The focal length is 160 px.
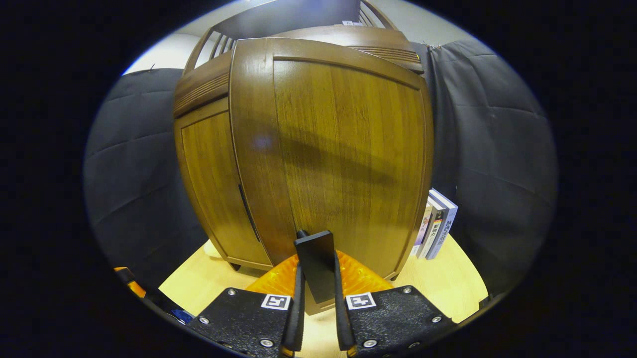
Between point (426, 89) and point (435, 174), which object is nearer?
point (426, 89)

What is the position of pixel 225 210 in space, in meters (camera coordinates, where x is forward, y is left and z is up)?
(0.328, 0.226, -0.074)

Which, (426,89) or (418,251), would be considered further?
(418,251)

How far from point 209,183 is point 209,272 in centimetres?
47.2

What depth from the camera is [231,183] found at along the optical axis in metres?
0.300

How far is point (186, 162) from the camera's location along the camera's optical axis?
0.287 metres

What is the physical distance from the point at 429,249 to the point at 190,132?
31.76 inches

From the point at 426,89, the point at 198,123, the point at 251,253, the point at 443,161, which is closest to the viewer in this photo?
the point at 426,89

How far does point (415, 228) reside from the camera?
0.275m

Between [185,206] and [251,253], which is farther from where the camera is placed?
[185,206]

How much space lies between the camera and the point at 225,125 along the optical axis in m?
0.255

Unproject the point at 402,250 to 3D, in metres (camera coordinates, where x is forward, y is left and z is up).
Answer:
(0.299, -0.191, -0.177)

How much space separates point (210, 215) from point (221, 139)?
0.231m

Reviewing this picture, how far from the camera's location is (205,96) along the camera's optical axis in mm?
215

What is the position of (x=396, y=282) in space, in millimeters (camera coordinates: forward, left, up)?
(362, -240, -354)

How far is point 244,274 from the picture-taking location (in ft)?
1.462

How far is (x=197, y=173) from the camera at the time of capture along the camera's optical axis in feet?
0.978

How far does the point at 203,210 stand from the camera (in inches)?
13.39

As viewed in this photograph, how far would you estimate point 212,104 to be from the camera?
235mm

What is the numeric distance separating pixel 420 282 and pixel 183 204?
144.5cm

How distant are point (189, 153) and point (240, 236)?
26.9 centimetres

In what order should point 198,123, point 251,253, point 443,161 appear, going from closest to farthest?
point 198,123, point 251,253, point 443,161

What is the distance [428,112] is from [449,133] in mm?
715
